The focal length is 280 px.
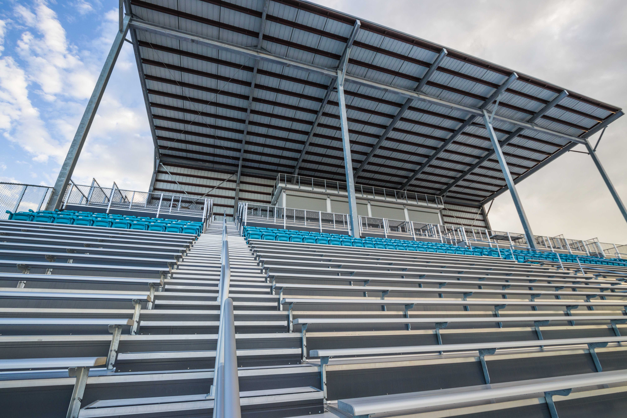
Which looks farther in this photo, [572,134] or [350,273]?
[572,134]

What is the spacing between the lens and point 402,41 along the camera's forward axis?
536 inches

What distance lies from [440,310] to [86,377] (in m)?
3.89

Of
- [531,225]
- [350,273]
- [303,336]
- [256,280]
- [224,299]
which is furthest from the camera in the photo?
[531,225]

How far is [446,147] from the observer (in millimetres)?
20906

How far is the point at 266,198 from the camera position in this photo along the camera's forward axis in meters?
23.0

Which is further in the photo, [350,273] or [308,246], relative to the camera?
[308,246]

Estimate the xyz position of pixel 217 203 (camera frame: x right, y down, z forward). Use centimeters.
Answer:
(-762, -45, 2200)

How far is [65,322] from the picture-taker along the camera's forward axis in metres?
1.98

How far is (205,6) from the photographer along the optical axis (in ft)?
40.1

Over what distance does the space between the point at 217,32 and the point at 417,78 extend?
10.5 meters

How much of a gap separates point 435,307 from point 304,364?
240 cm

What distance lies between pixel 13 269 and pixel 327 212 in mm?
12794

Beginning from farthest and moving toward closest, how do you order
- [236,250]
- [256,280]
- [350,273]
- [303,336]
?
[236,250]
[350,273]
[256,280]
[303,336]

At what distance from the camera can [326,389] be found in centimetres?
208

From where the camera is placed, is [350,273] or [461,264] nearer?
[350,273]

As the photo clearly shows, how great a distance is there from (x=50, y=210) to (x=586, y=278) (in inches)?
607

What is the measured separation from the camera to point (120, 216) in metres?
10.0

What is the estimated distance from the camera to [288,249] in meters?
6.45

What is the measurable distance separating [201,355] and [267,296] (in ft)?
3.89

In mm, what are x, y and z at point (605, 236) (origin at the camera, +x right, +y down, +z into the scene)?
(19191, 1820, 18328)

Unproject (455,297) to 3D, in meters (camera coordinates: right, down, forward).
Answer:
(2.34, 1.46, 4.57)

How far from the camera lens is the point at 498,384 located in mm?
2297
